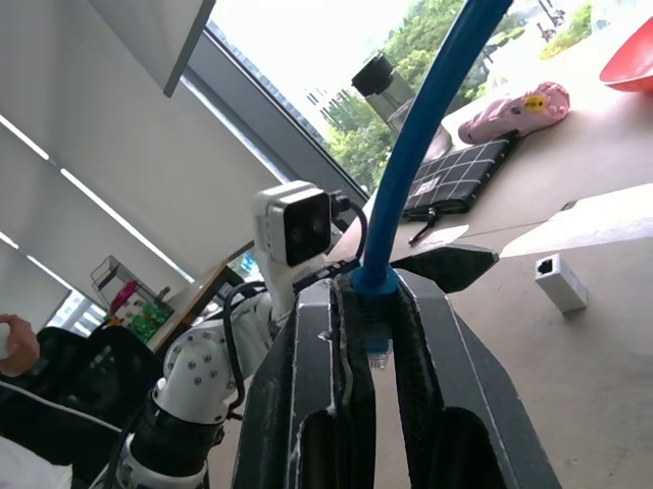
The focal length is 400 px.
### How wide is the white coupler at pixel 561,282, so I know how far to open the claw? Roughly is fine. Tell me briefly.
Just about 2 cm.

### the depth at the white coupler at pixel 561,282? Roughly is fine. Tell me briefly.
Approximately 26 cm.

